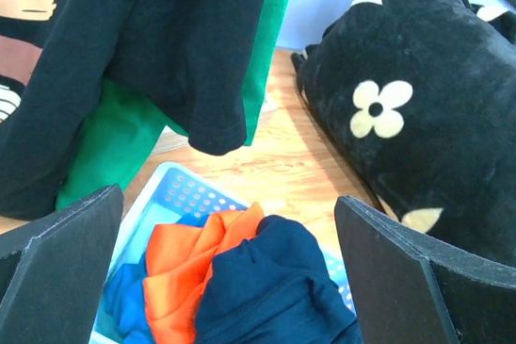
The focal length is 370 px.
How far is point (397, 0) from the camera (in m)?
0.628
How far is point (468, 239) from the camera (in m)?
0.514
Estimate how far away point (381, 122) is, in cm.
59.7
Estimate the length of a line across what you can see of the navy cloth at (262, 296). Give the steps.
Real span ≈ 11.8 cm
Endpoints: (202, 296), (341, 296)
Span in pixels = 341 − 202 = 139 px
